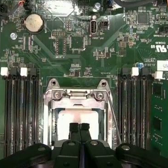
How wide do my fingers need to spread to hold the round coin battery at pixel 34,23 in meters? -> 0.02 m
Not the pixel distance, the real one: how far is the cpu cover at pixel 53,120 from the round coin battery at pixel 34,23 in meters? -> 0.11 m
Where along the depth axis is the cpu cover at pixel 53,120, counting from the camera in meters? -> 0.20 m
